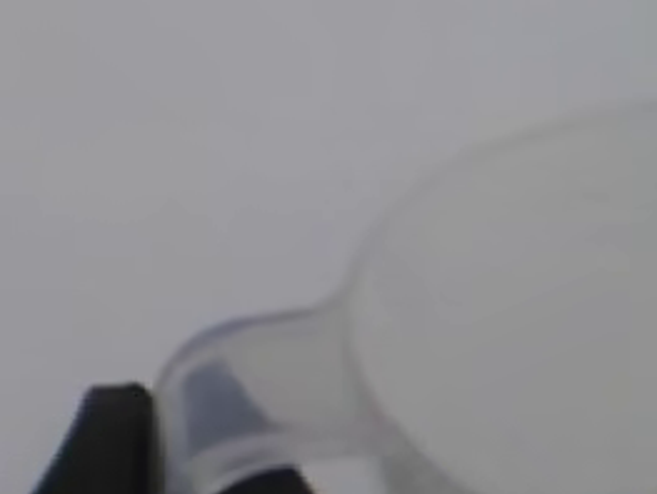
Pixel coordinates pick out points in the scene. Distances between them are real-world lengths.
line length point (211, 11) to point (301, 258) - 4.9 in
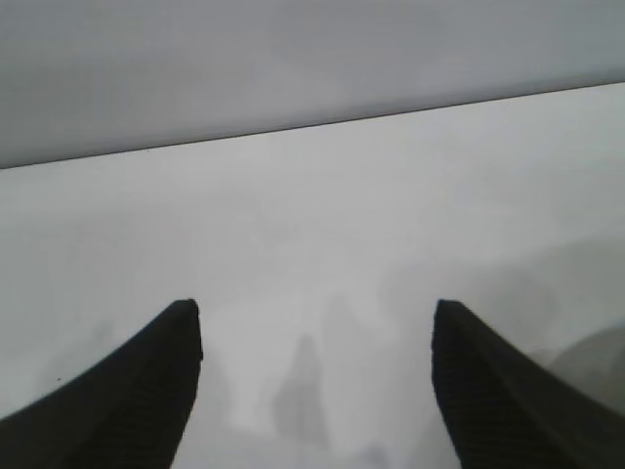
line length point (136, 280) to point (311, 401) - 4.2 in
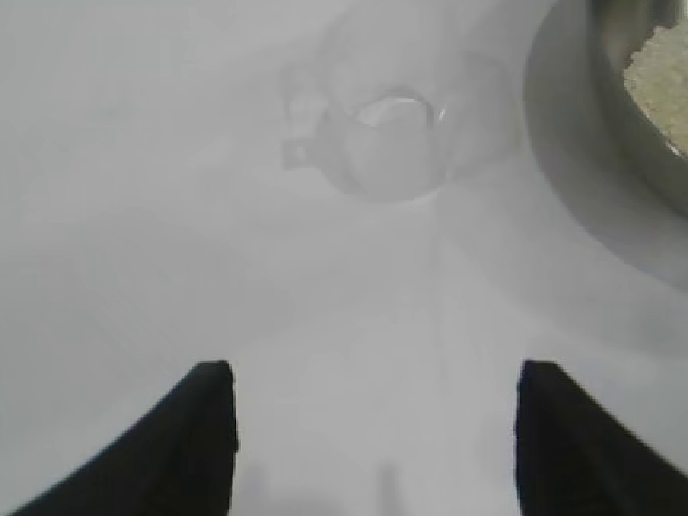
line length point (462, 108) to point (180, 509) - 12.5 in
